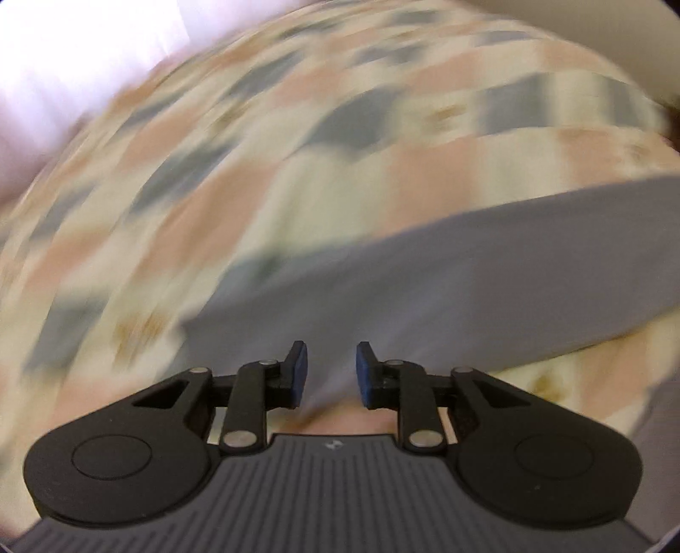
Estimate the true distance between the surface at column 366, row 161 and the surface at column 301, row 50.
About 386 mm apart.

Can you tell how far the surface at column 105, row 165 is from the camera?
About 438 mm from the camera.

what depth is the surface at column 537, row 46 at
Looks like 383 mm.

For this image, determine the depth of the surface at column 301, row 50.
It's roughly 515 mm from the lens.

